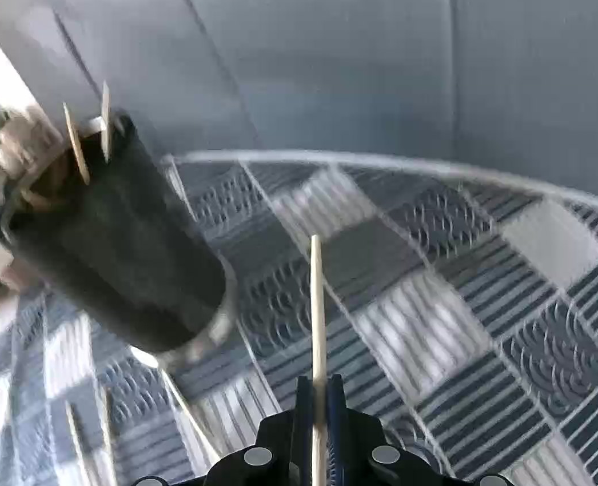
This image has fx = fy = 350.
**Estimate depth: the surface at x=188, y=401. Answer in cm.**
About 23.1 cm.

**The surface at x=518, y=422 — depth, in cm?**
About 16.6 cm.

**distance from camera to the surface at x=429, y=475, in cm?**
About 6.3 cm.

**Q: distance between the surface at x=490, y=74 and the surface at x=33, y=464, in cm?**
About 52.3 cm.

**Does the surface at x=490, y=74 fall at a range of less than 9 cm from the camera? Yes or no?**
No.

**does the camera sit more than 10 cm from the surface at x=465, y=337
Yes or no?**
Yes.

